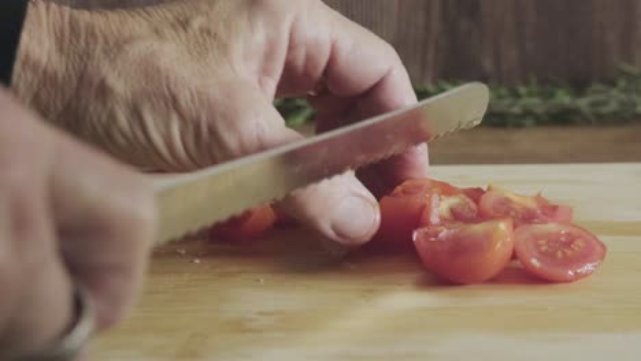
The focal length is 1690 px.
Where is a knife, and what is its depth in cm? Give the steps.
Location: (307, 162)
Edge pixels: (159, 214), (488, 99)
Apparent size = √((488 - 159)² + (214 - 99)²) = 349 px
True size ≈ 11.0 cm
Distance = focal length × true size / apparent size = 1690 × 11.0 / 349 = 53.3 cm
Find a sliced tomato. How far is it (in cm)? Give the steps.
Location: (466, 249)
Edge pixels: (418, 252), (512, 246)
Apparent size = √((512 - 418)² + (252 - 246)²) = 94 px
True size ≈ 3.2 cm
Distance = focal length × true size / apparent size = 1690 × 3.2 / 94 = 57.5 cm
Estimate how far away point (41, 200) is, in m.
0.380
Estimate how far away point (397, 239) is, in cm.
60.3
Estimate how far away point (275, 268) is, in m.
0.586
